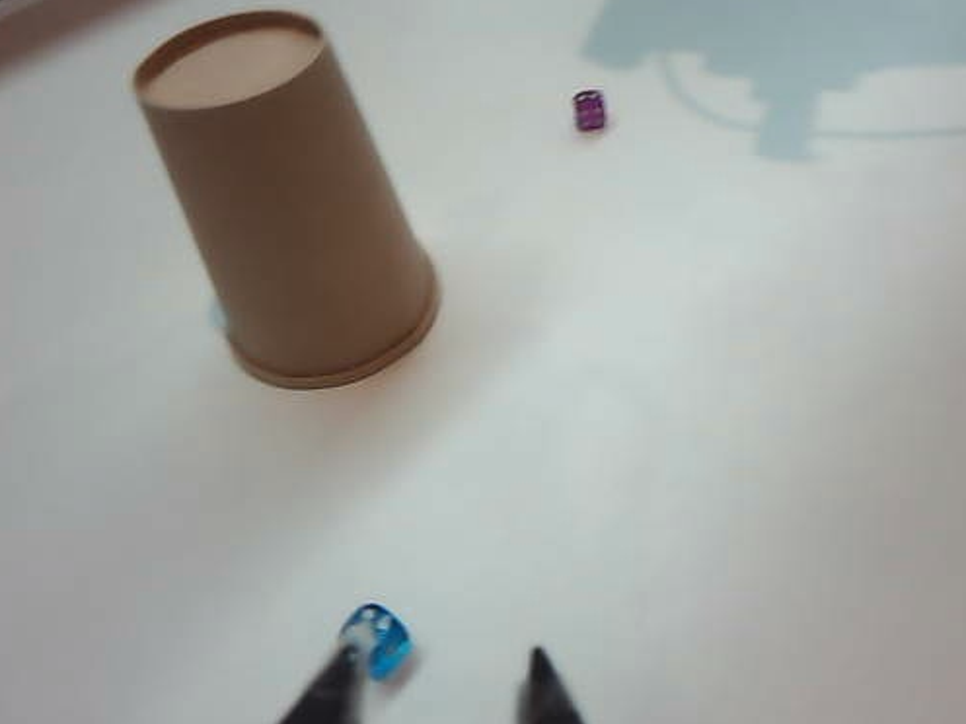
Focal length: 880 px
more distant of the light blue die at pixel (376, 641) / the purple die at pixel (591, 111):
the purple die
true length of the cup:
4.4 inches
the cup physical width:
2.3 inches
sensor-to-cup distance:
9.3 inches
the cup at pixel (287, 209) distance from the purple die at pixel (591, 111):
6.1 inches
